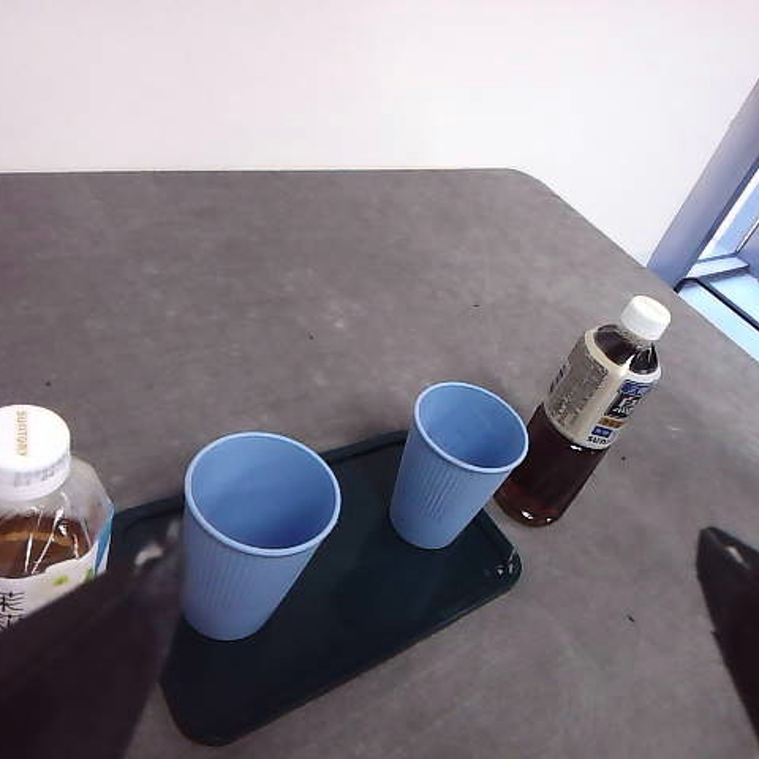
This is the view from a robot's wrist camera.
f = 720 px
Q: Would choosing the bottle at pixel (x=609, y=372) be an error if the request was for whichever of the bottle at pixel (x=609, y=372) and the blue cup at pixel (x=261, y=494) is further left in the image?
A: yes
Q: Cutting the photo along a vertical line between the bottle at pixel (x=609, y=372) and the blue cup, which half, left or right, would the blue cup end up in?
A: left
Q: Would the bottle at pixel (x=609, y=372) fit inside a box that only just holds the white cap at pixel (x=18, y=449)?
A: no
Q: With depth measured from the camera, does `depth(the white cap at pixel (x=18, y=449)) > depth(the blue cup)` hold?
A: no
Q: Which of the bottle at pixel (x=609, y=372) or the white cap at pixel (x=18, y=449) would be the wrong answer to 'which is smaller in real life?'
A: the bottle
